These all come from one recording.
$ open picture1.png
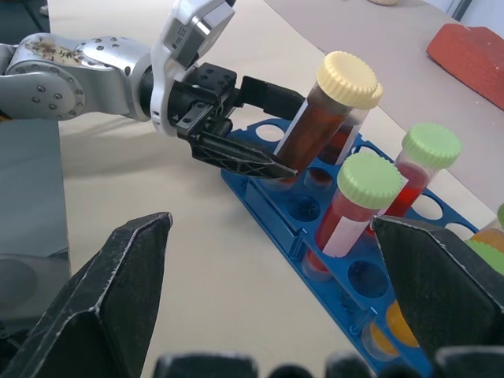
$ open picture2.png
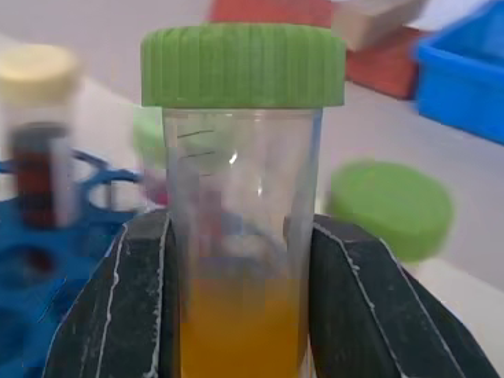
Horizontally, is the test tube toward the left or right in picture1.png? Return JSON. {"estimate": "right"}
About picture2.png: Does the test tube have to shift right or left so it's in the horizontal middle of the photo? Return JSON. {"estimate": "right"}
